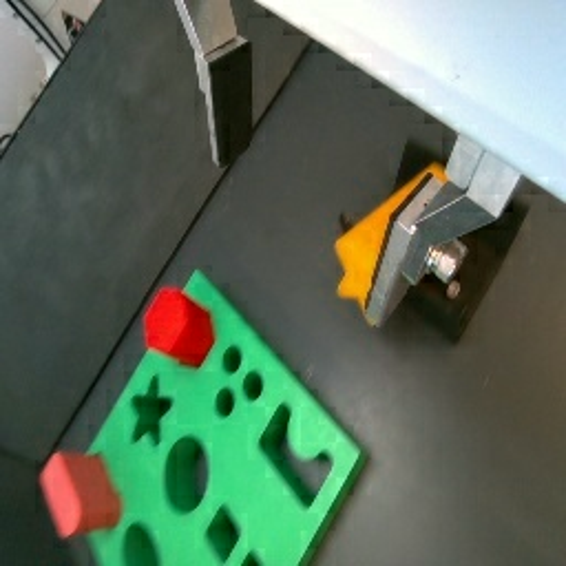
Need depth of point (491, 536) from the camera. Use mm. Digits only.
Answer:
274
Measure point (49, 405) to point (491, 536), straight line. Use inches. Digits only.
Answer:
20.2
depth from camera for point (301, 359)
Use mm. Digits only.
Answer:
373
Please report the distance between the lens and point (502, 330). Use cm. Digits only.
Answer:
30.9
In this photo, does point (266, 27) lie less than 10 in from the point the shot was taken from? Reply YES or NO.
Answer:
NO
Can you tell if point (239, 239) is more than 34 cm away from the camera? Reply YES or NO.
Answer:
YES
